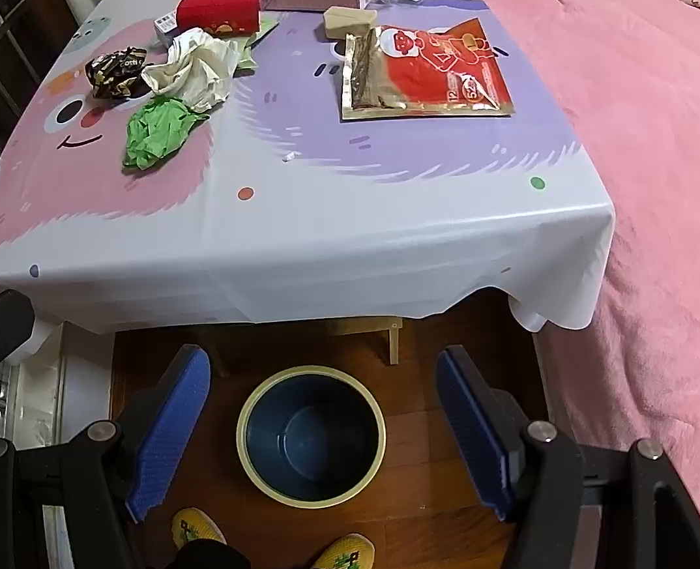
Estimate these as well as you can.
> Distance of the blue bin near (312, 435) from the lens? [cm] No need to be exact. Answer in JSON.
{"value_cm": 83}
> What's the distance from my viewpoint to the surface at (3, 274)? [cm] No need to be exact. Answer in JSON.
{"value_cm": 28}
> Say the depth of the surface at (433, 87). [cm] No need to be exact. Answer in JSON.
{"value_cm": 32}
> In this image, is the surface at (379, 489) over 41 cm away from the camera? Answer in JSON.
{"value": true}
